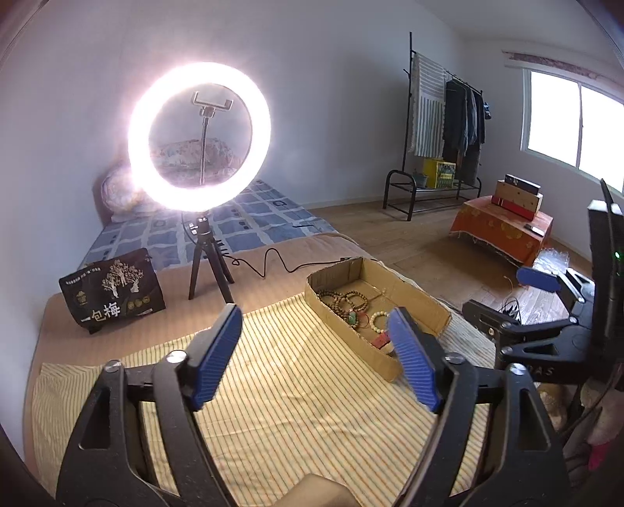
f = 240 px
Q1. Is pixel x=458, y=139 further away from the camera than pixel x=272, y=68?
A1. Yes

Q2. Is pixel x=365, y=166 further away from the camera than pixel x=197, y=233?
A2. Yes

Q3. Is pixel x=236, y=208 further away from the camera than pixel x=486, y=226?
A3. No

Q4. Judging from the image, how far is pixel x=365, y=166 from pixel x=272, y=68?
A4. I get 1.21 metres.

Q5. Camera-to-pixel x=472, y=310 range?
A5. Close to 0.15 metres.

Q6. Please compute the straight-line distance between pixel x=472, y=310 and pixel x=197, y=233.
A6. approx 0.44 metres

